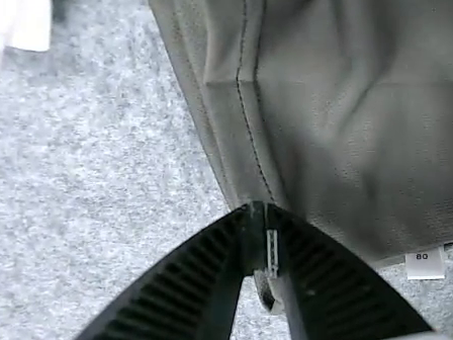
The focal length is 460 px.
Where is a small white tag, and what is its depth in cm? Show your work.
Position in the image: (425, 262)
Edge pixels: (404, 263), (443, 263)
Size in pixels = 443 - 404 = 39 px
Real size ≈ 1.6 cm
Depth = focal length × real size / size in pixels = 460 × 1.6 / 39 = 18.9 cm
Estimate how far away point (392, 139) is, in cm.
17.3
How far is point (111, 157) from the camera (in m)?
0.181
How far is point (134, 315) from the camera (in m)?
0.087
